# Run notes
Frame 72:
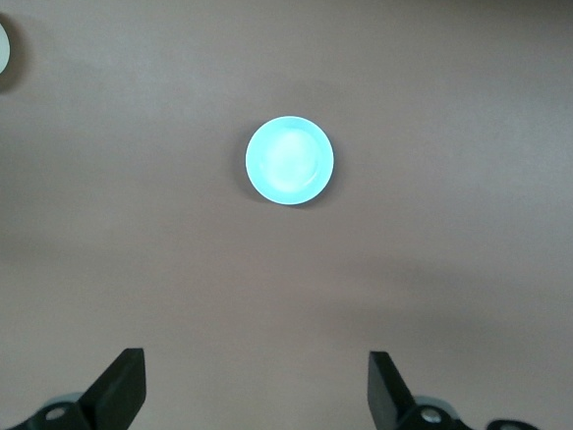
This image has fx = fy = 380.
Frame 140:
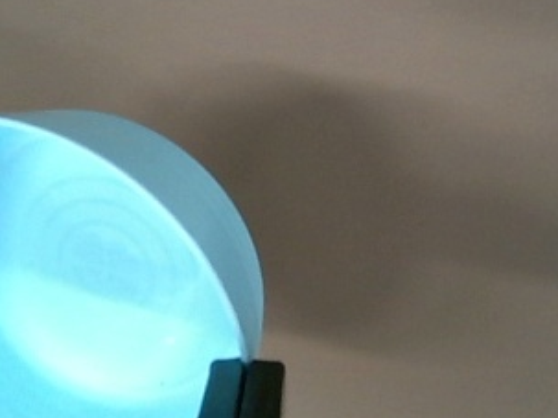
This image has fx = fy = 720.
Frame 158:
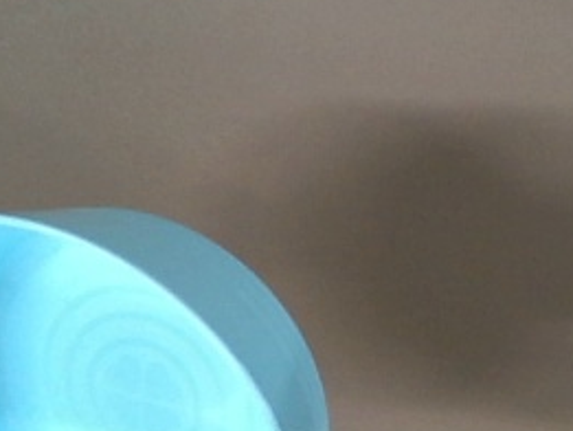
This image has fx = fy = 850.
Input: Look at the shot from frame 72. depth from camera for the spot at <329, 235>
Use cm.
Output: 57.7
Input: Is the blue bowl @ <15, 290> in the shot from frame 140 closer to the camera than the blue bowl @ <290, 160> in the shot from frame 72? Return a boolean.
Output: True
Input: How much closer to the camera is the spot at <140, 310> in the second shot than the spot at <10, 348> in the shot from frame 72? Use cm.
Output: 40.1
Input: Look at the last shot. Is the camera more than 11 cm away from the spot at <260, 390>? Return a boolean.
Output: True
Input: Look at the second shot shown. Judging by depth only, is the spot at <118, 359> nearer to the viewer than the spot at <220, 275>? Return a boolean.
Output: False
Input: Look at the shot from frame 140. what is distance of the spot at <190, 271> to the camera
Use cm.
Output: 20.6
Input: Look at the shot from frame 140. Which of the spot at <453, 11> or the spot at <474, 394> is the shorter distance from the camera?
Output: spot at <453, 11>
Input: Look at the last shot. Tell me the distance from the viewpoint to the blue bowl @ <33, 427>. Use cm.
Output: 21.8
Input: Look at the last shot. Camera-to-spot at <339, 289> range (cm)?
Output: 32.0
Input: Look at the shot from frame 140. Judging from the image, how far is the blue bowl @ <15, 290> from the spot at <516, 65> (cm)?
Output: 18.0
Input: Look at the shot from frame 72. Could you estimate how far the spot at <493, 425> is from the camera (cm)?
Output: 9.9
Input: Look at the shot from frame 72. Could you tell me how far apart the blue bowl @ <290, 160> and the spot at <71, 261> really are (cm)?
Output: 37.9
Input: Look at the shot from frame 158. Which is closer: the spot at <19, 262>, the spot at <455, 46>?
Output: spot at <19, 262>
